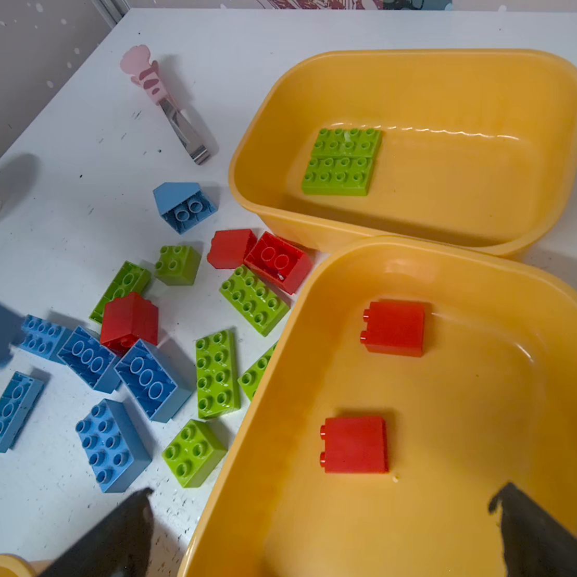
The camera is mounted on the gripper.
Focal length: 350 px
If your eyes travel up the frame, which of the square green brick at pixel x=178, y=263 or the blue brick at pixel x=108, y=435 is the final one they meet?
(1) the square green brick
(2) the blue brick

(1)

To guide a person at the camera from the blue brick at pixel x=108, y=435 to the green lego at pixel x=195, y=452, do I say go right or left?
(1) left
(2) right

(2)

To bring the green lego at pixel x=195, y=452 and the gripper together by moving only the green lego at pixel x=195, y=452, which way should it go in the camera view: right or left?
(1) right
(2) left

(1)

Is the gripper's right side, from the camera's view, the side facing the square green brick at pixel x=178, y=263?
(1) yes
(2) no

(2)

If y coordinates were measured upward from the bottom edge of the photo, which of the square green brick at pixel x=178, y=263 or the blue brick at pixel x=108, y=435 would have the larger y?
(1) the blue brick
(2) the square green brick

(2)

